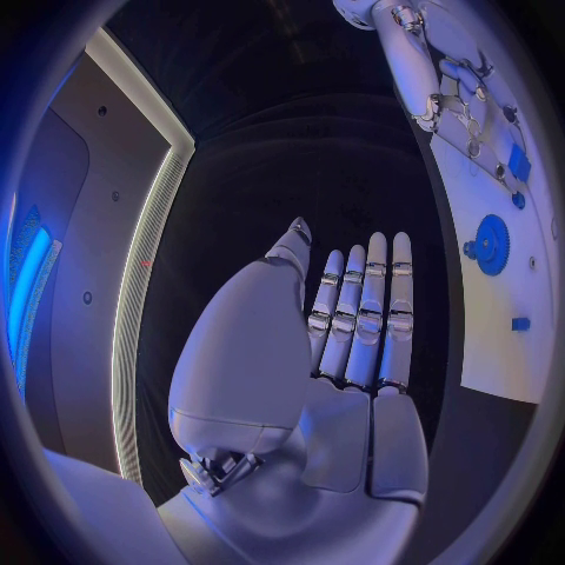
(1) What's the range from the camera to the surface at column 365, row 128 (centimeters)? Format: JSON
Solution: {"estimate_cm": 61.2}
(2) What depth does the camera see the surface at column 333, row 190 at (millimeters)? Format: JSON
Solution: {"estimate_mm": 604}
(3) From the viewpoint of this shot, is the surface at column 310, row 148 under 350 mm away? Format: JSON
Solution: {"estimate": false}
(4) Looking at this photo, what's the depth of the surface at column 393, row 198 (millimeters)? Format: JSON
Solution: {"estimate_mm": 506}
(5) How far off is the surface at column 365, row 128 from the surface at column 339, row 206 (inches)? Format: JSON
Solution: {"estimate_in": 17.1}
